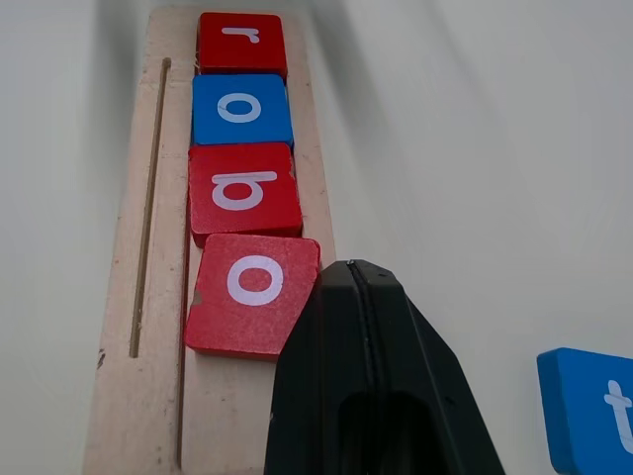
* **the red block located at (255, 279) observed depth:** 8.9 centimeters
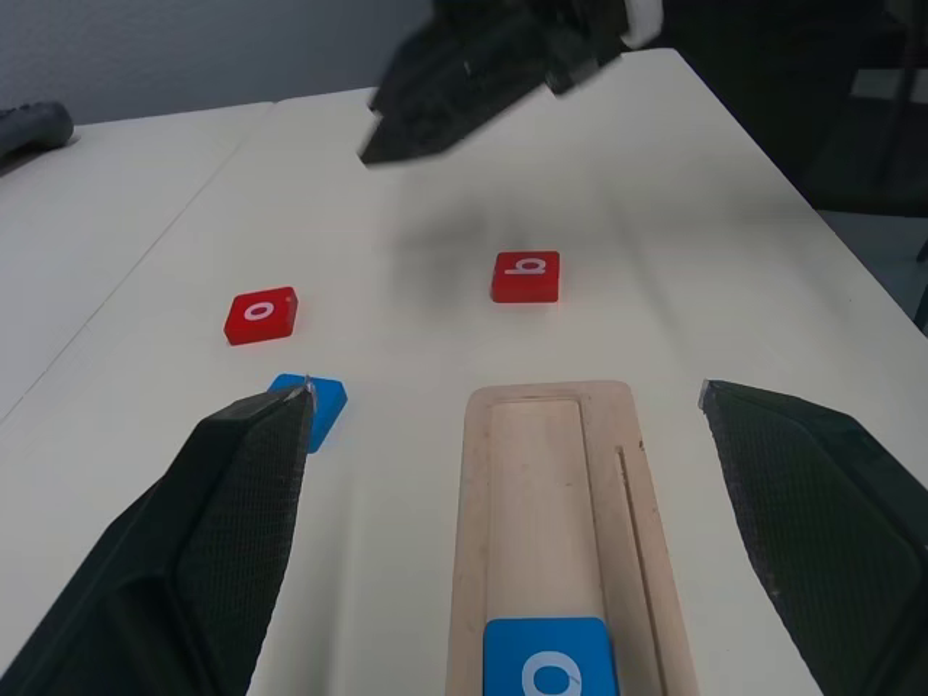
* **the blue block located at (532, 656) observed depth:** 14.3 centimeters
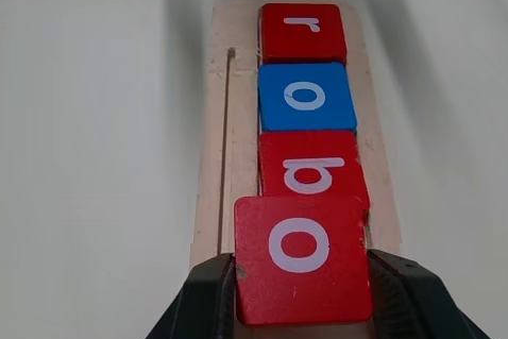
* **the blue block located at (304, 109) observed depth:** 12.3 centimeters
